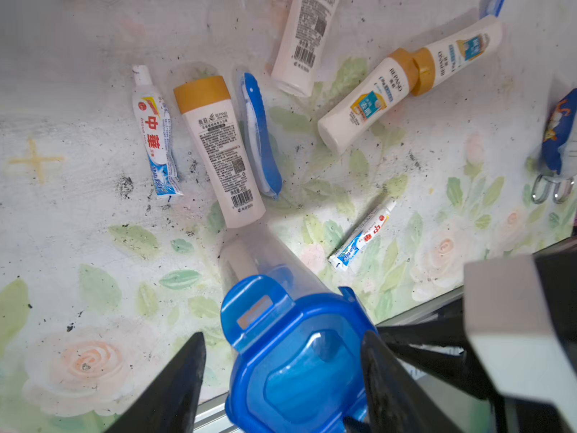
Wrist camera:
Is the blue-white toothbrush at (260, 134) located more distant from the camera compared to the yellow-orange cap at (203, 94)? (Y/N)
Y
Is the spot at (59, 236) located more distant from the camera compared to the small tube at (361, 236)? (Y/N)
N
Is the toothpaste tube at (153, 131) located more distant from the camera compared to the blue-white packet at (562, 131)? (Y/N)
N
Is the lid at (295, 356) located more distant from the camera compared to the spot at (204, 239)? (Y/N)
N
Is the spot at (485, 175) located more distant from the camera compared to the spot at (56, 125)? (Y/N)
Y
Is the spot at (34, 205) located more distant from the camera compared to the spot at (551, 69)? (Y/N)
N
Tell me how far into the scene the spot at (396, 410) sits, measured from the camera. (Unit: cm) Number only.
7.0
